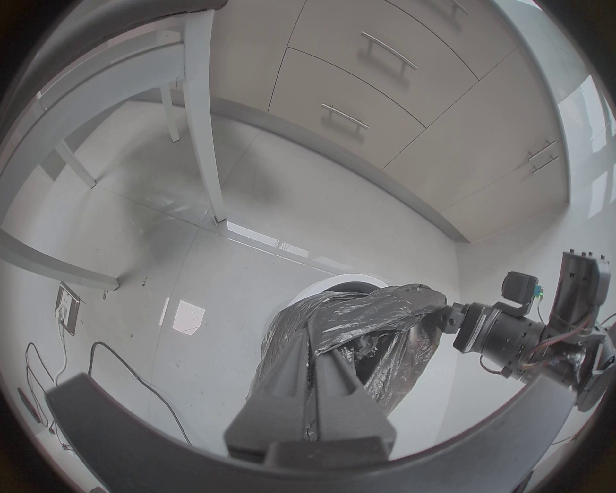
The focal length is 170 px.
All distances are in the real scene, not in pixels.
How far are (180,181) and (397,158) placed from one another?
2.315 ft

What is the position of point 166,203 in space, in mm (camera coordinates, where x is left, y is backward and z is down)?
(390, -363, -118)

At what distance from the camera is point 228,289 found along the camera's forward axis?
368mm

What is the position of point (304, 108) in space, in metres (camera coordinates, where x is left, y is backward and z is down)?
(0.010, -0.420, -0.425)

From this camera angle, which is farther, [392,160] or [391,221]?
[391,221]

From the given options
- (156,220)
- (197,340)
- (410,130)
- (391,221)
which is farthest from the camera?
(391,221)

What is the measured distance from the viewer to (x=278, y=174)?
1.712 feet

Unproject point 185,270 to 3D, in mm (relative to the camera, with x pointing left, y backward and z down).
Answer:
(295, -342, 58)

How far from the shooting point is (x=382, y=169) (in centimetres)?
56.0

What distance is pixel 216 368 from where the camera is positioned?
297 mm

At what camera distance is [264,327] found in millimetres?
372

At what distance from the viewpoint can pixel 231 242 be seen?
404mm

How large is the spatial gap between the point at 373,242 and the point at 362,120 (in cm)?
40.8

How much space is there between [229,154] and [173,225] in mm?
295

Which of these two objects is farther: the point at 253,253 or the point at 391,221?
the point at 391,221

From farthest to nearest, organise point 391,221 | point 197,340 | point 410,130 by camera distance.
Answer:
point 391,221 → point 410,130 → point 197,340

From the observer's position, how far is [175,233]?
14.01 inches

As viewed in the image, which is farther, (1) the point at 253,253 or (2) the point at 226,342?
(1) the point at 253,253

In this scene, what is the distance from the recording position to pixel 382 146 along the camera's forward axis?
473mm

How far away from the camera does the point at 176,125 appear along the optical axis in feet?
1.42

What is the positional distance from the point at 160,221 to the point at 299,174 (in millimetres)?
457

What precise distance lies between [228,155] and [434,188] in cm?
78.2

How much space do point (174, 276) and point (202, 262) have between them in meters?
0.08
